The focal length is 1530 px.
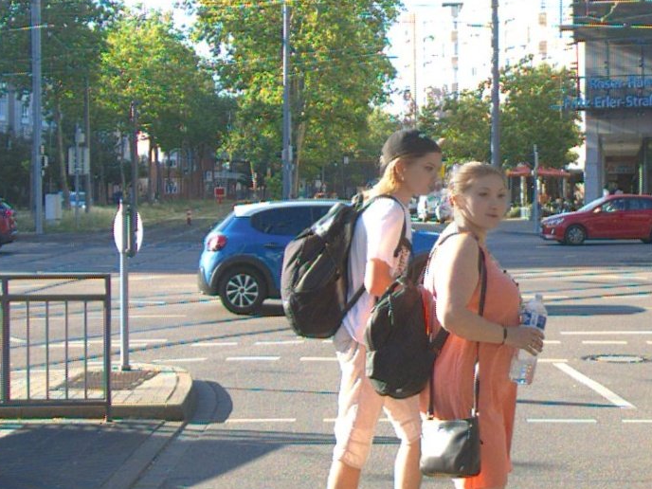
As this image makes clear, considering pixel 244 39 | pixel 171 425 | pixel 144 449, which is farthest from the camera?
pixel 244 39

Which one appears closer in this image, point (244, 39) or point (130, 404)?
point (130, 404)

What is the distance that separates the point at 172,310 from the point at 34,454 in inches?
472

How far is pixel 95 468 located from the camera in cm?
884

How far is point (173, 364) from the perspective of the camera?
14.5 meters

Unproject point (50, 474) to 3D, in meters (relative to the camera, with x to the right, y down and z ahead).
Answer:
(-1.52, 1.21, 8.65)

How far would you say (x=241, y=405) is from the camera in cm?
1156

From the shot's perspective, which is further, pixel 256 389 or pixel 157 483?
pixel 256 389

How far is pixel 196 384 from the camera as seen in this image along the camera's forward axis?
11.9 m

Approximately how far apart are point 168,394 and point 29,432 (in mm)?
1159

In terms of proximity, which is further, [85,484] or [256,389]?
[256,389]

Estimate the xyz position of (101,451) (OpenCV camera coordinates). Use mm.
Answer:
(-1333, 1176, 9319)

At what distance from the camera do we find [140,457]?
9240 millimetres

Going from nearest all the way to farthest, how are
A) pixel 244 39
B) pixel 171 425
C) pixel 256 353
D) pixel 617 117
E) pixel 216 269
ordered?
pixel 171 425
pixel 256 353
pixel 216 269
pixel 617 117
pixel 244 39

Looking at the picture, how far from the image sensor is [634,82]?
62.4m

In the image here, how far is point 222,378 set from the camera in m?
13.3

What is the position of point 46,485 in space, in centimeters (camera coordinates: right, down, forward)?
(-149, 123, 839)

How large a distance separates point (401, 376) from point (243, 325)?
550 inches

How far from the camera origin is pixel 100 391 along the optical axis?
37.8 feet

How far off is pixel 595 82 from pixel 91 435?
55.2 metres

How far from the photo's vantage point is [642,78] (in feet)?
206

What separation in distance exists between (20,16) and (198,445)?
65.4 metres

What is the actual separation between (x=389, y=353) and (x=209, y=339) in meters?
12.2
